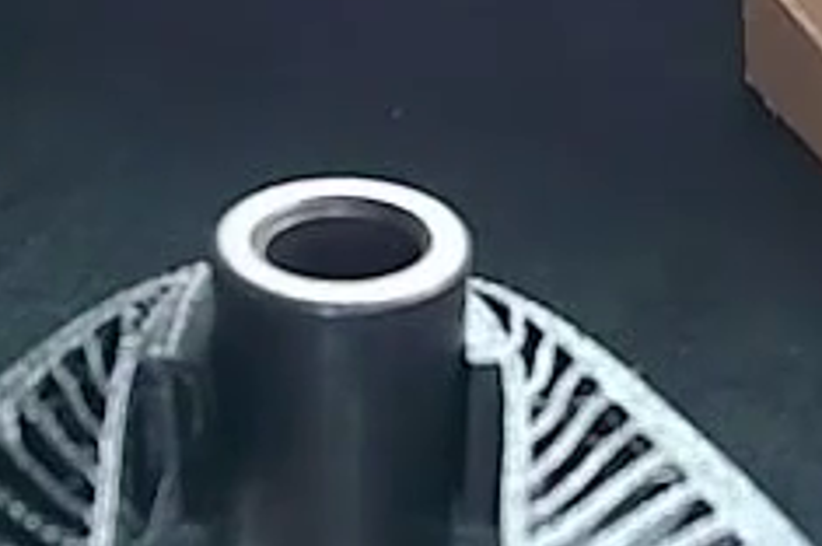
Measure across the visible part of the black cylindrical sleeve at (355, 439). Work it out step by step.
True size ≈ 2.1 cm
Edges: (203, 427), (464, 449)
Size in pixels = √((464 − 203)² + (449 − 427)²) = 262 px
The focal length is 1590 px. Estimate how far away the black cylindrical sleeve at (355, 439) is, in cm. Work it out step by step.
Depth = focal length × true size ÷ size in pixels = 1590 × 2.1 ÷ 262 = 12.7 cm
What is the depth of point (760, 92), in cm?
39.2
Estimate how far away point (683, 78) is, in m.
0.412
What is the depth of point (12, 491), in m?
0.106
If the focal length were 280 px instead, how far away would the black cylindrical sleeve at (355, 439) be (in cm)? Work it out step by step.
Depth = focal length × true size ÷ size in pixels = 280 × 2.1 ÷ 262 = 2.2 cm
